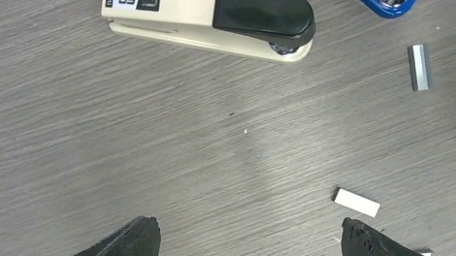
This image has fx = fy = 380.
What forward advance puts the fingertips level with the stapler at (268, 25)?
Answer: It's 5.7in.
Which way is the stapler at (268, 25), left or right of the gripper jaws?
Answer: I'm going with right.
